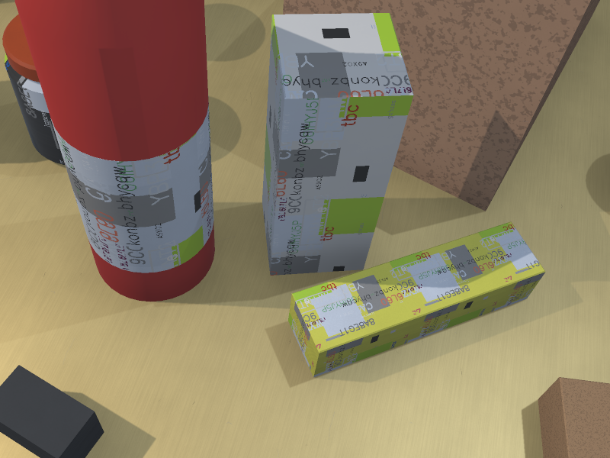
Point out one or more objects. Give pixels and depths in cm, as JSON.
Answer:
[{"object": "box", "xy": [330, 137], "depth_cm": 40.1}]

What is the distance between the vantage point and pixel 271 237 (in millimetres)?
491

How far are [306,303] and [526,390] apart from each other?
0.17 metres

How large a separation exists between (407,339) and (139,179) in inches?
8.65

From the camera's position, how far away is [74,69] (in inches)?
12.75

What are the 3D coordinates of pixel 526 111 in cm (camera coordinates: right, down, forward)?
(15.2, -8.0, 48.2)

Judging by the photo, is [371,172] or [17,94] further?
[17,94]

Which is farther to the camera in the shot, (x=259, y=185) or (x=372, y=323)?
(x=259, y=185)

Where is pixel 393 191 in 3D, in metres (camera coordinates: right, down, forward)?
(0.072, -0.031, 0.577)

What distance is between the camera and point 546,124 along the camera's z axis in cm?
63.5

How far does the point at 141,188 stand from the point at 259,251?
155mm

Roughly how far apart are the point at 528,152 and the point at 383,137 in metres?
0.26

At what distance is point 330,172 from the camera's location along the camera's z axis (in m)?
0.43

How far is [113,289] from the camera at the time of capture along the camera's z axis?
1.657 ft

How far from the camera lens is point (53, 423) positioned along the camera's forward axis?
1.347 feet

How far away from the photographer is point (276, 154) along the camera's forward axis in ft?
1.41

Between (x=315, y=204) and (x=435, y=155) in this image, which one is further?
(x=435, y=155)

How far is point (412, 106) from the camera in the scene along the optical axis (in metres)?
0.53
